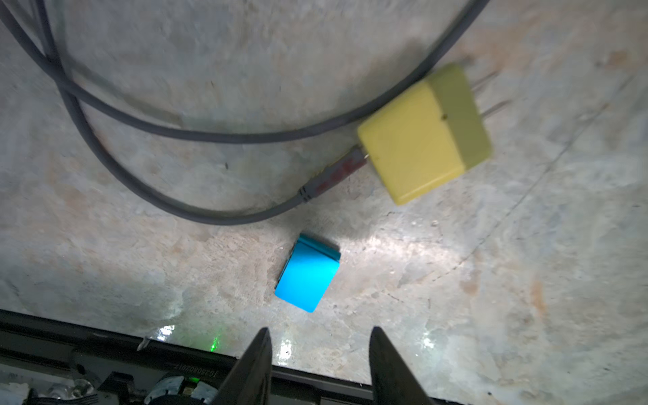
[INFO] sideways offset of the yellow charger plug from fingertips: 0.04 m right
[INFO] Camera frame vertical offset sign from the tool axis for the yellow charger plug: up
